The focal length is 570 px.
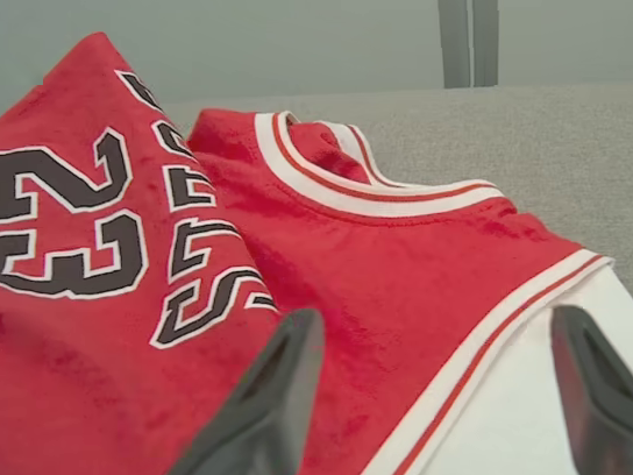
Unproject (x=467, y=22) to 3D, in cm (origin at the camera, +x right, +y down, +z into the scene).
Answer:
(19.4, -27.6, 73.6)

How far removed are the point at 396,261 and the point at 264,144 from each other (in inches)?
4.41

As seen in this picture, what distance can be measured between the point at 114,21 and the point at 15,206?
0.641 metres

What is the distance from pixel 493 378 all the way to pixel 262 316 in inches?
3.77

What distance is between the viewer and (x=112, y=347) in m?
0.244

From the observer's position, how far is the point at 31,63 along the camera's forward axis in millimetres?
939

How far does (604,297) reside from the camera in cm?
23.1

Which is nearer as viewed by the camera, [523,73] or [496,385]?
[496,385]

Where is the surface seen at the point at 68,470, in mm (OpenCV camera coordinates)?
(-86, 82, 210)

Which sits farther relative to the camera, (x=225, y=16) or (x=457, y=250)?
(x=225, y=16)

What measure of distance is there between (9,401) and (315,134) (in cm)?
19.4

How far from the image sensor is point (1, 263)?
28.4 cm

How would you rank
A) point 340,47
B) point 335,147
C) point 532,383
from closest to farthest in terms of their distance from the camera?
point 532,383 → point 335,147 → point 340,47

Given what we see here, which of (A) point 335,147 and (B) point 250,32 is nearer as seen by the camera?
(A) point 335,147

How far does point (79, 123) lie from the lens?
1.063ft

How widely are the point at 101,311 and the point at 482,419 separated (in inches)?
6.63

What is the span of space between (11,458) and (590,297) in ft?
0.760

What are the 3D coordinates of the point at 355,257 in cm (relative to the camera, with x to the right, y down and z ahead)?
(1.9, 1.0, 27.3)

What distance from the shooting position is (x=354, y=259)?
27.2 centimetres

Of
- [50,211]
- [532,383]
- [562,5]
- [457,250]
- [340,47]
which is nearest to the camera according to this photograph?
[532,383]

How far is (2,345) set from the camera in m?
0.252

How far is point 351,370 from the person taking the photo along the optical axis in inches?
9.17

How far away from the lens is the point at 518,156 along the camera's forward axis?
13.83 inches
